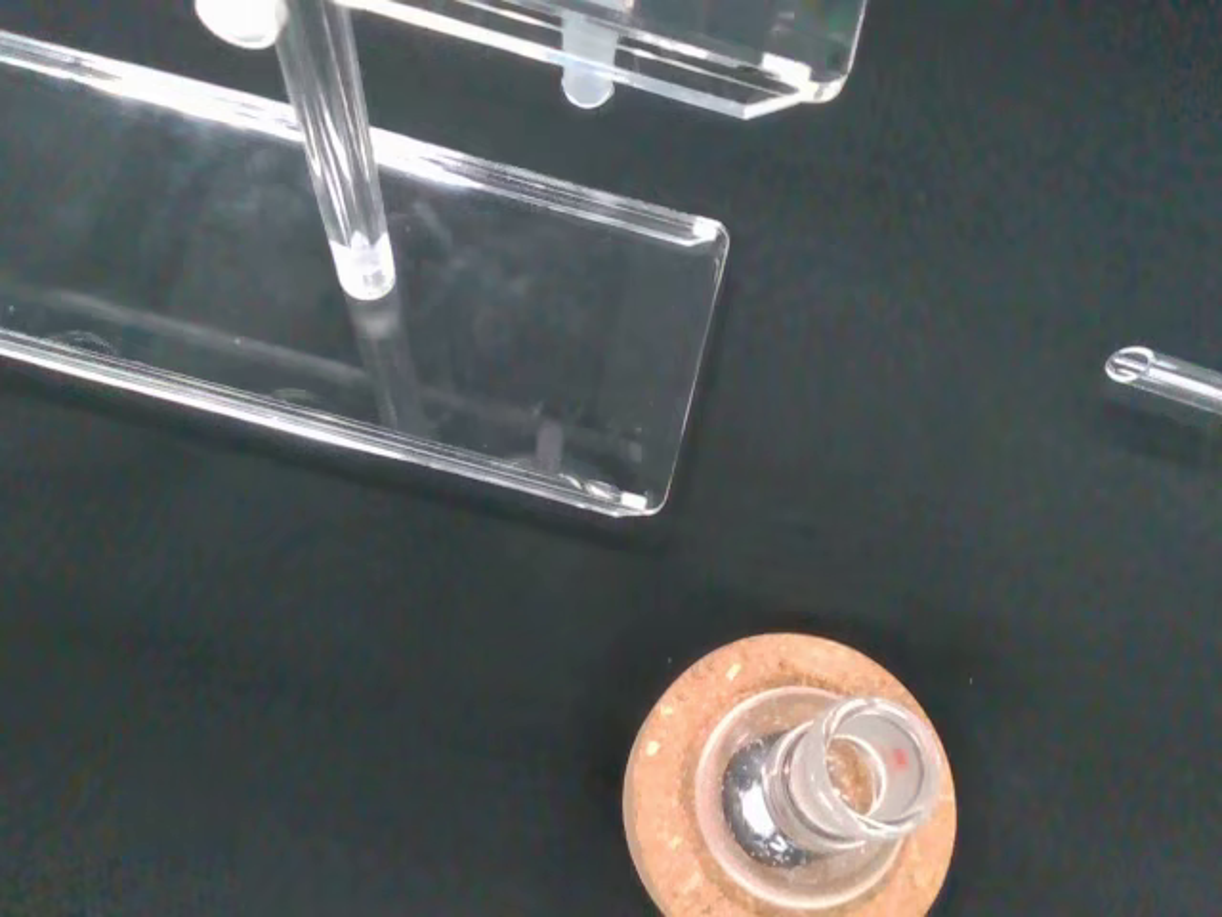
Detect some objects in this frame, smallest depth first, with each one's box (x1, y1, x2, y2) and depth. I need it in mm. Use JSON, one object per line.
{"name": "clear glass flask", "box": [695, 686, 945, 911], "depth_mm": 233}
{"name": "clear test tube", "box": [195, 0, 395, 300], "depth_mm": 236}
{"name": "clear test tube", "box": [1106, 346, 1222, 416], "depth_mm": 349}

